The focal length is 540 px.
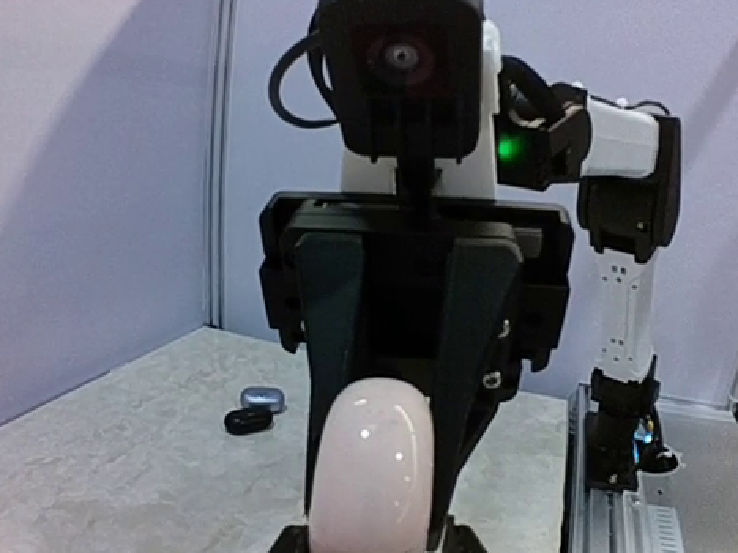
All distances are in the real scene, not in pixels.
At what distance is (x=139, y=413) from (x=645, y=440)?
700 mm

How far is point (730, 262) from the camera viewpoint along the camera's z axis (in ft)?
2.40

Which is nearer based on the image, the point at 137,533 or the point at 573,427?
the point at 137,533

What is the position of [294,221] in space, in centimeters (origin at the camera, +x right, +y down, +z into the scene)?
(-2.3, -1.7, 16.1)

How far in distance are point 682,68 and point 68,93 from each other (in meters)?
0.93

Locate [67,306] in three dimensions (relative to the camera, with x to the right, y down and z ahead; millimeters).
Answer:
(-460, 46, 731)

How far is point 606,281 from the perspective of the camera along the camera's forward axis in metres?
0.52

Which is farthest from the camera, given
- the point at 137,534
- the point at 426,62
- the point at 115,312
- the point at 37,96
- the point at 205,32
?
the point at 205,32

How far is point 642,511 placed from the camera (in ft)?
1.75

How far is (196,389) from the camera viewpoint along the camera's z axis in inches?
30.77

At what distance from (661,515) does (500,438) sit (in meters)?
0.25

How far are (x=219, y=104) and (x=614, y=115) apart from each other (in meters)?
0.83

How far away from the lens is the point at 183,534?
0.47 meters

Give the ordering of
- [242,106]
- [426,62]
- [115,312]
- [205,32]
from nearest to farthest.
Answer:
[426,62], [115,312], [205,32], [242,106]

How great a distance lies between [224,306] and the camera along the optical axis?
3.640 ft

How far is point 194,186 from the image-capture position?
991 millimetres

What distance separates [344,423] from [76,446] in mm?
650

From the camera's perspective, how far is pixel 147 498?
0.52 meters

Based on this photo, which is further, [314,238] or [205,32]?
[205,32]

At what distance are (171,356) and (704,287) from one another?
0.91m

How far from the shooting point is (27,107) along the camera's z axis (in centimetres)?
60.1

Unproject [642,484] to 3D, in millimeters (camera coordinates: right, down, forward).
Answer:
(346, 264, 587)

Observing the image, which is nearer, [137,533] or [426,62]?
[426,62]
